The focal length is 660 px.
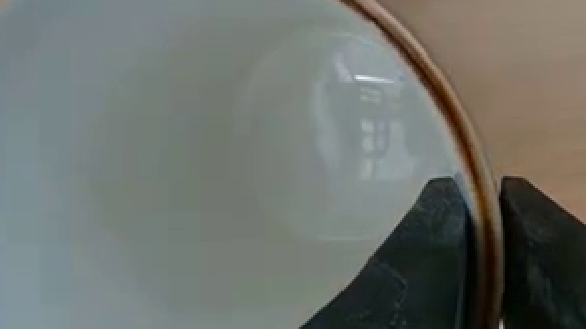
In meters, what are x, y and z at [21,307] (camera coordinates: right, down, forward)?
(-0.052, 0.027, 0.144)

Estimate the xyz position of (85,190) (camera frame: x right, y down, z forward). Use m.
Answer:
(-0.042, 0.005, 0.148)

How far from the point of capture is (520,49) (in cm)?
20.6

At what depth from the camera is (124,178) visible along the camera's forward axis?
150mm

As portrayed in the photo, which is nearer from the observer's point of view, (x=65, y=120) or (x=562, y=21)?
(x=65, y=120)

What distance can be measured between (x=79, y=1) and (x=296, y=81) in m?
0.044

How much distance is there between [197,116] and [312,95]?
25 millimetres

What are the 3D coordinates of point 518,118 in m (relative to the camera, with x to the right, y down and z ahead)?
(0.075, -0.015, 0.209)

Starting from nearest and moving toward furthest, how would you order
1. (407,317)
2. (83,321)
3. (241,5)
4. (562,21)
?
(407,317)
(241,5)
(83,321)
(562,21)

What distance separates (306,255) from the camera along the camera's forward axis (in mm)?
151

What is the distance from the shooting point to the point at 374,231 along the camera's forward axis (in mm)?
144

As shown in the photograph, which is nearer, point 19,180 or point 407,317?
point 407,317

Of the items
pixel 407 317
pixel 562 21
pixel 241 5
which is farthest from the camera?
pixel 562 21

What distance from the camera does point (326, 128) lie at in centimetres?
14.4

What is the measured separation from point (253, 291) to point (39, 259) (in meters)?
0.043

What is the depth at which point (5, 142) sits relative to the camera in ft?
0.458

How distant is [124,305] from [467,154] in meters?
0.086

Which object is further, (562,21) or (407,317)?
(562,21)

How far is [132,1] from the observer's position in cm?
12.4

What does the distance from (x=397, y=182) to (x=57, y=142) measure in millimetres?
69

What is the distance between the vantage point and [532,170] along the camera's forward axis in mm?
209

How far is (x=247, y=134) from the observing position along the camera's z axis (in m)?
0.150
